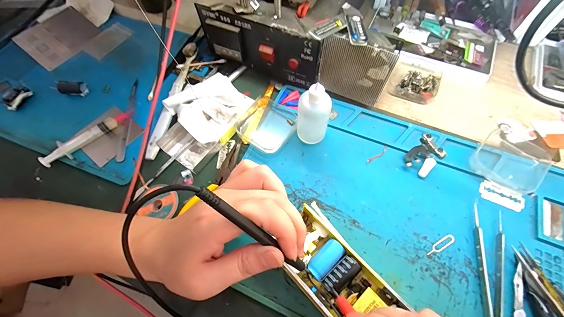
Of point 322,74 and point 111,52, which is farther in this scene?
point 111,52

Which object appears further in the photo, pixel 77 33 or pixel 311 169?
pixel 77 33

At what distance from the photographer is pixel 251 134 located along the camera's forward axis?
319 mm

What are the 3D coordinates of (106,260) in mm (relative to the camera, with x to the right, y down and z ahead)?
(-146, 85, 211)

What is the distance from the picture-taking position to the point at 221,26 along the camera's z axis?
307mm

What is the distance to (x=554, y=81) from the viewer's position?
33.0 cm

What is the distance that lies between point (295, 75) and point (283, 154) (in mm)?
108

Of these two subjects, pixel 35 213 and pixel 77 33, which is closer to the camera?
pixel 35 213

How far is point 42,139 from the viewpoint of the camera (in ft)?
1.064

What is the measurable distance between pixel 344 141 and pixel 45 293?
1217 mm

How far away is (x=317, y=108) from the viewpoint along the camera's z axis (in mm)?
261

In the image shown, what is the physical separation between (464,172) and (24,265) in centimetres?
43.5

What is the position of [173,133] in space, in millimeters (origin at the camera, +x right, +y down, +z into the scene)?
(-133, -31, 314)

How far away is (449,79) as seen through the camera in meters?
0.344

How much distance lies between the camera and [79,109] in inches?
13.46

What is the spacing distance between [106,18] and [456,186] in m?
0.562

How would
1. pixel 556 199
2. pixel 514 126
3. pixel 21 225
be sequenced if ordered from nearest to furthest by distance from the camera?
pixel 21 225 → pixel 556 199 → pixel 514 126

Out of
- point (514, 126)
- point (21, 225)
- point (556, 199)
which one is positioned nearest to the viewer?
point (21, 225)

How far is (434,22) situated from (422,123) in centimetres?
18.3

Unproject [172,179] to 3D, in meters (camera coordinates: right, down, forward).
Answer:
(-0.127, 0.025, 0.296)

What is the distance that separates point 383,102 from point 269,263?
263mm

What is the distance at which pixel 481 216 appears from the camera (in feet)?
0.854

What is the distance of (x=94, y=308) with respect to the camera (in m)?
0.917
